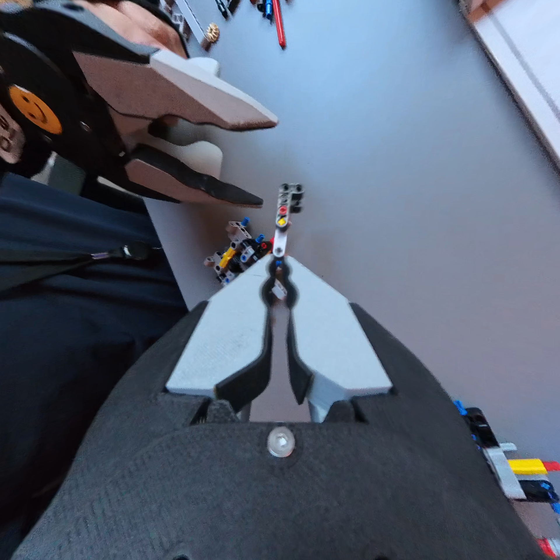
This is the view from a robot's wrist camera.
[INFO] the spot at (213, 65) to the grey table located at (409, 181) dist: 14.7 cm
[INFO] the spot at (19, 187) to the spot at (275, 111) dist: 30.7 cm
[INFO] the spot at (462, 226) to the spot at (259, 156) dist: 17.3 cm
